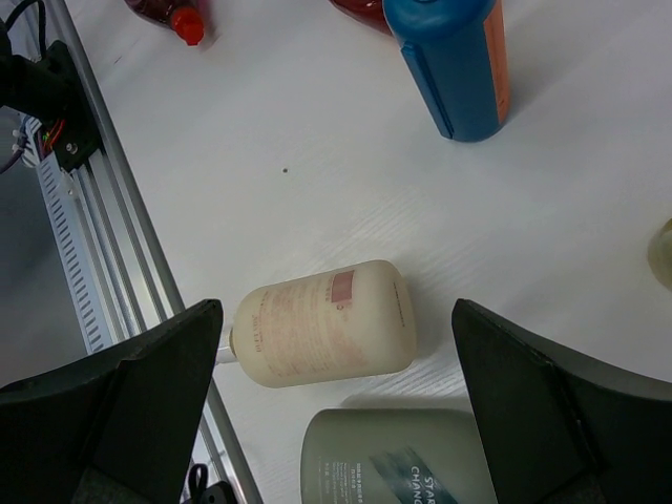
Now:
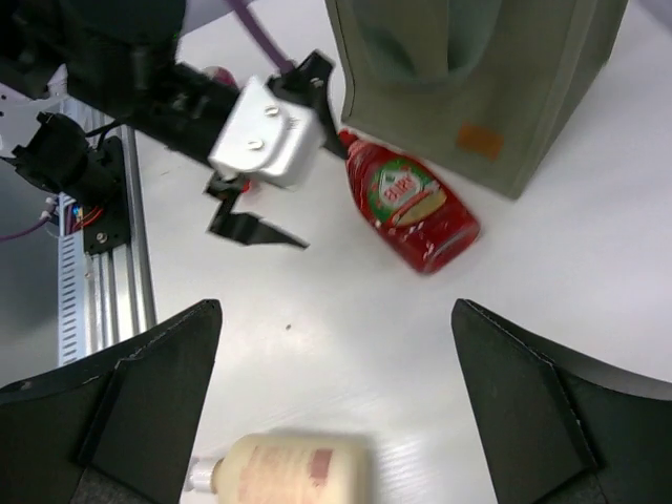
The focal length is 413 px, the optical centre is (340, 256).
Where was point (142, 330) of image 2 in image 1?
[136, 228]
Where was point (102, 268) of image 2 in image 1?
[83, 181]
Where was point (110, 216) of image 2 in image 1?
[75, 125]
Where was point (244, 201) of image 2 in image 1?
[205, 55]
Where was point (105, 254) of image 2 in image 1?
[82, 167]
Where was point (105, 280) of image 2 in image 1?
[89, 192]
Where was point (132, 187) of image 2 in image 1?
[89, 88]
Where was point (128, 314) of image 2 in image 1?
[120, 218]
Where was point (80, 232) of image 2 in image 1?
[52, 153]
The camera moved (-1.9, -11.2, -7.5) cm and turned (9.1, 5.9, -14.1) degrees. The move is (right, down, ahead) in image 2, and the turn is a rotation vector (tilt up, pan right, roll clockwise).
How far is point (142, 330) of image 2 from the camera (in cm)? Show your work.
Match in image 1: (136, 228)
Lens distortion: small
Without the rotation = (136, 228) rotated by (-9.1, -5.9, 14.1) degrees = (88, 237)
Shift in y = 237 - 330 = -93 px
Pixels from centre = 237 - 256 = -19 px
Depth = (focal length * move down - pixels from centre * move ahead) / shift = (413 * (-11.2) - (-19) * (-7.5)) / (-93) = (-4625.6 - 142.5) / (-93) = -4768.1 / (-93) = 51.3 cm
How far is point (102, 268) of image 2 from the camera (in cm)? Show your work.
Match in image 1: (83, 181)
Lens distortion: small
Without the rotation = (83, 181) rotated by (-9.1, -5.9, 14.1) degrees = (49, 176)
Shift in y = 176 - 268 = -92 px
Pixels from centre = 176 - 256 = -80 px
Depth = (focal length * move down - pixels from centre * move ahead) / shift = (413 * (-11.2) - (-80) * (-7.5)) / (-92) = (-4625.6 - 600) / (-92) = -5225.6 / (-92) = 56.8 cm
